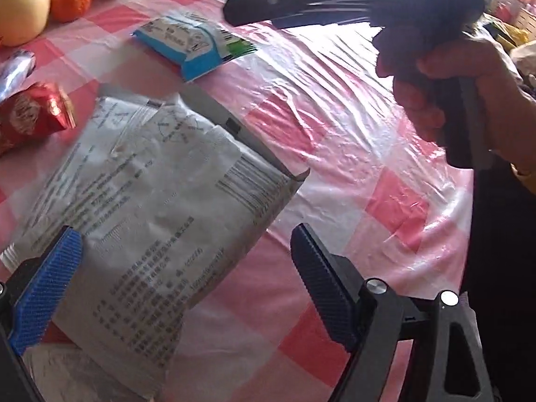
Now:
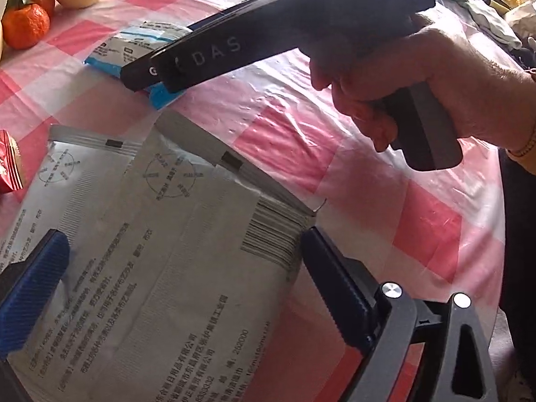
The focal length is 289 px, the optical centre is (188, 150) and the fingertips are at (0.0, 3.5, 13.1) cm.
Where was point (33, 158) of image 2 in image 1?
[81, 107]
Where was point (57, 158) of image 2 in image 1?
[108, 108]
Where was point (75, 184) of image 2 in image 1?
[125, 128]
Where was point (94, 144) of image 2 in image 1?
[138, 102]
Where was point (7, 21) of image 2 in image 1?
out of view
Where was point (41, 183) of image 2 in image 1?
[94, 125]
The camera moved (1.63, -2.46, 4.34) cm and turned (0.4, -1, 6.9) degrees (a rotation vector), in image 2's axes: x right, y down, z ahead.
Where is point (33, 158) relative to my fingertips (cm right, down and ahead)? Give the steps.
Same point in image 1: (81, 107)
Lens distortion: too large to triangulate
Depth ≈ 16.6 cm
Right of the camera ≈ -9.9 cm
Down from the camera ≈ 0.5 cm
Offset = (right, down, depth) - fingertips = (-9.9, 0.5, 16.6) - (0.0, 3.5, 13.1) = (-9.9, -3.0, 3.5) cm
Between the fingers? no
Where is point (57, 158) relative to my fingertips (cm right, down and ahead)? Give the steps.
Same point in image 1: (108, 108)
Lens distortion: too large to triangulate
Depth ≈ 14.4 cm
Right of the camera ≈ -7.1 cm
Down from the camera ≈ 0.4 cm
Offset = (right, down, depth) - fingertips = (-7.1, 0.4, 14.4) - (0.0, 3.5, 13.1) = (-7.1, -3.1, 1.3) cm
Between the fingers? no
